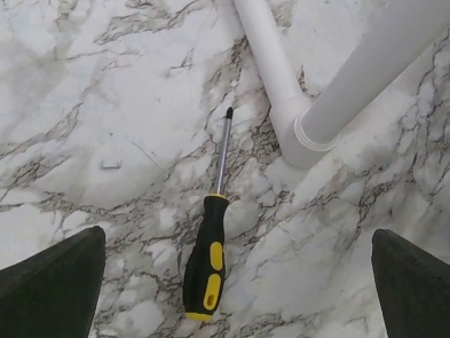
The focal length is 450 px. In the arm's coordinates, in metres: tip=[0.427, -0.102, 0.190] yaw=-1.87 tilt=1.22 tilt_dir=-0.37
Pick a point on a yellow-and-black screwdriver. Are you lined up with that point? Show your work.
Yellow-and-black screwdriver: pixel (204, 269)
Where the gripper would land if lowered vertically: (206, 288)
Gap right in the image ≈ -0.002 m
Gap up in the image ≈ 0.012 m
Image right, in the arm's axes = (cos(yaw), sin(yaw)) = (cos(-1.87), sin(-1.87)) = (-0.295, -0.956)
Image up, in the arm's axes = (-sin(yaw), cos(yaw)) = (0.956, -0.295)
Move = gap right * image right + gap up * image up = -0.002 * (-0.295, -0.956) + 0.012 * (0.956, -0.295) = (0.012, -0.002) m
Goal = tip + move = (0.427, -0.102) + (0.012, -0.002) = (0.439, -0.104) m
Distance to move = sqrt(0.012^2 + (-0.002)^2) = 0.012 m
Lined up (within 0.02 m)? 0.012 < 0.02, so yes
